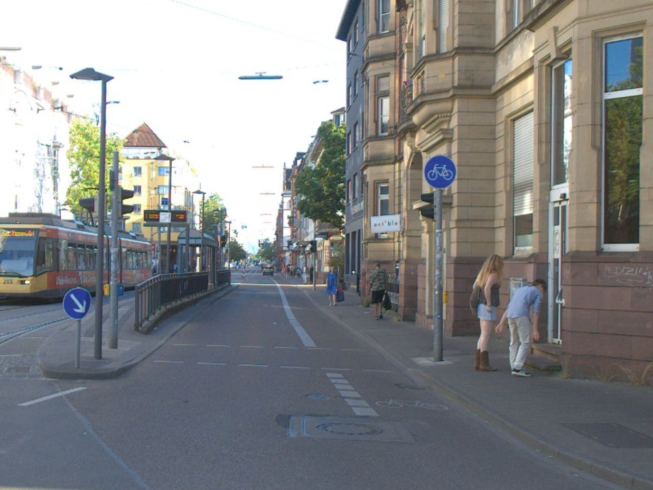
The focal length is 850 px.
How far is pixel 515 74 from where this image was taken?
18.9 m

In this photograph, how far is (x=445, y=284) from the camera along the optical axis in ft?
68.5

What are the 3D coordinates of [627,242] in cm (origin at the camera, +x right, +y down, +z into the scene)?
(425, -2, 1239)

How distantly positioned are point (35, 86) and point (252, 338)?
62079 millimetres

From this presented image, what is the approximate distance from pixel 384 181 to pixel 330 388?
23.4m

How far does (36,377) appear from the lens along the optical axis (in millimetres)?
10215

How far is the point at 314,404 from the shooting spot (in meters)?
9.50

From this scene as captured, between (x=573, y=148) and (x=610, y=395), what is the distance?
409 centimetres

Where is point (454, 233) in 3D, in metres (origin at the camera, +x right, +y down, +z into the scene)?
(3.02, -0.26, 20.45)

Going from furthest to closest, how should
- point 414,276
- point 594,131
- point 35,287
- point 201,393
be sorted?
point 35,287 > point 414,276 > point 594,131 > point 201,393

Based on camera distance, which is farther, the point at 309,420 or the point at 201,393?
the point at 201,393

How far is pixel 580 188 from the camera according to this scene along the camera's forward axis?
1265cm

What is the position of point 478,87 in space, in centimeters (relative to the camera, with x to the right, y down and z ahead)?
(358, -353, 2041)

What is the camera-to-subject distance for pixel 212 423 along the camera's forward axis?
762cm

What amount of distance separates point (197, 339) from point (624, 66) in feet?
32.9

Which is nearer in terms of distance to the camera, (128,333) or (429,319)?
(128,333)

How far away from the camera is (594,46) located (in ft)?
41.5

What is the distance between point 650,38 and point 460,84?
27.4 feet

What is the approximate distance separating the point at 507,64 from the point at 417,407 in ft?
38.8

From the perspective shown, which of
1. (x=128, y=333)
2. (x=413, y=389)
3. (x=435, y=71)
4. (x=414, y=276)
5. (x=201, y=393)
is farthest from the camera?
(x=414, y=276)

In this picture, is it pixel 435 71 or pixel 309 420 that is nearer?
pixel 309 420

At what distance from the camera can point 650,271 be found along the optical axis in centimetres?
1191

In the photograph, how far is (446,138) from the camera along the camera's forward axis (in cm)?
2078
